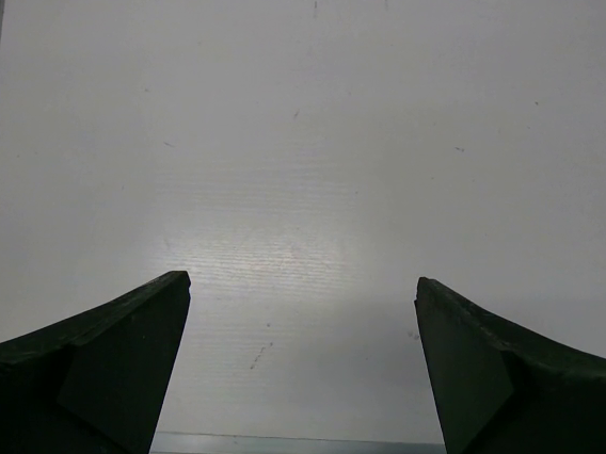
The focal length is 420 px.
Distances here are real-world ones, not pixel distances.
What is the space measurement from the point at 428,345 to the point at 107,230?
1.059 feet

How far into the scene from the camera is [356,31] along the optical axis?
0.38 meters

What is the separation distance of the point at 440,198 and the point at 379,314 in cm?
10.9

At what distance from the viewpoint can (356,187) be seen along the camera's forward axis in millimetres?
355

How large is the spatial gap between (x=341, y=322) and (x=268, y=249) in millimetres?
86

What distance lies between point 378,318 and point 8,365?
295 mm

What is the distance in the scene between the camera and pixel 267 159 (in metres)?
0.37

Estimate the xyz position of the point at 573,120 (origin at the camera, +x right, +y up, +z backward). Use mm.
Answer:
(229, 90, -346)

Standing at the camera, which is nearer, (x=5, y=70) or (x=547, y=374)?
(x=547, y=374)

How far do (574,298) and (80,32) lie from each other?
1.634ft

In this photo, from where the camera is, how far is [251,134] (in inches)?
14.65

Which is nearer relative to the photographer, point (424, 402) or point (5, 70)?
point (424, 402)

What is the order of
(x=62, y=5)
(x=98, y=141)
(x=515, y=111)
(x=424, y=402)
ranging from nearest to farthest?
(x=424, y=402), (x=515, y=111), (x=98, y=141), (x=62, y=5)

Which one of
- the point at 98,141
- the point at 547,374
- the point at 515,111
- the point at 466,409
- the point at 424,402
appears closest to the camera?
the point at 547,374

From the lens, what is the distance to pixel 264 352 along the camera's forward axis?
342mm

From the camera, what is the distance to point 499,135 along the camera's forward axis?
35.0cm

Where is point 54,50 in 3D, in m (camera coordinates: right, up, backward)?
(-0.235, 0.167, -0.405)

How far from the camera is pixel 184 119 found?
1.248 ft

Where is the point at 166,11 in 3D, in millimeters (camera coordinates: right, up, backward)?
(-128, 203, -400)

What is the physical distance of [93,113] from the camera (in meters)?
0.39

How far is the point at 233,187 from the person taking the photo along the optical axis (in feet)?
1.20

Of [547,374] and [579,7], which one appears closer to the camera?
[547,374]

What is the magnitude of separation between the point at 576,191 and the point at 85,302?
424 millimetres
